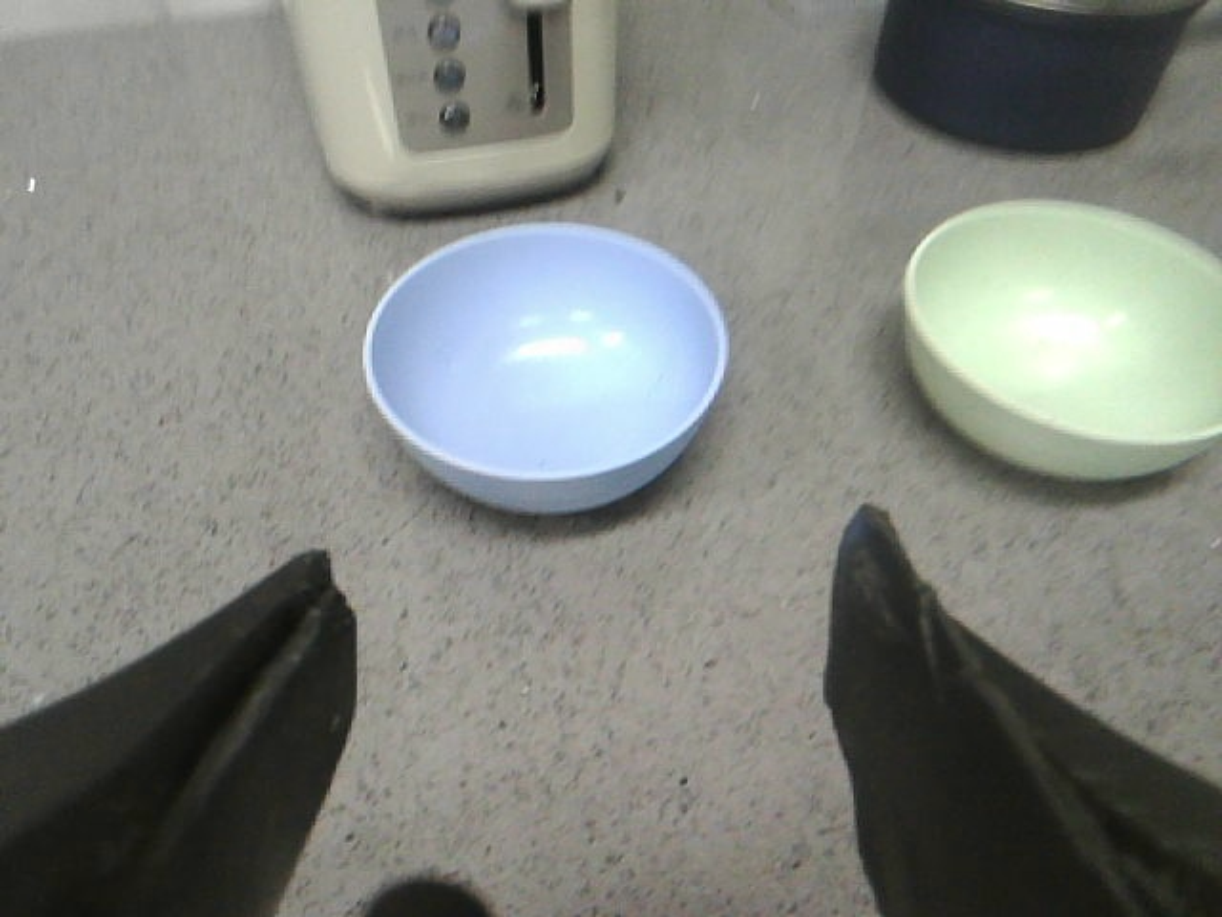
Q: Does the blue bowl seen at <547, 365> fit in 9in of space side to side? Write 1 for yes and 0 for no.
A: 1
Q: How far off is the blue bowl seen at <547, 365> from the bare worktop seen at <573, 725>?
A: 15.1cm
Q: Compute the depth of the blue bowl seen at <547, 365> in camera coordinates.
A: 39.2cm
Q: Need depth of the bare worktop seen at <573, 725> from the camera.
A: 30.3cm
